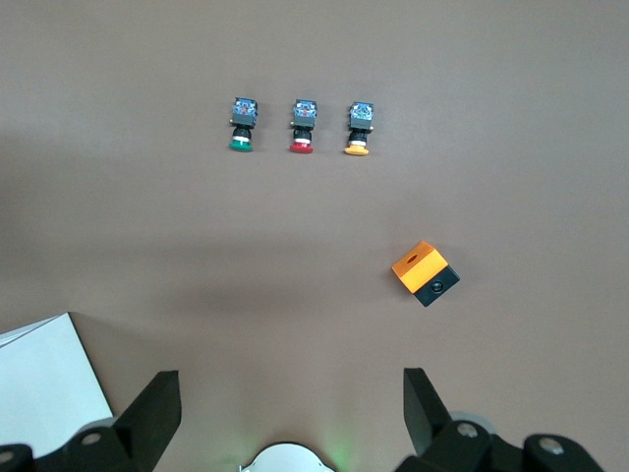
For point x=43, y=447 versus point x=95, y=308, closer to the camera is point x=43, y=447.
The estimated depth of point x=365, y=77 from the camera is 60.7 cm.
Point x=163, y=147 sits 62.9 cm from the camera.
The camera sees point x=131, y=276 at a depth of 66.9 cm.
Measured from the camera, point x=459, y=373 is 69.6 cm away.
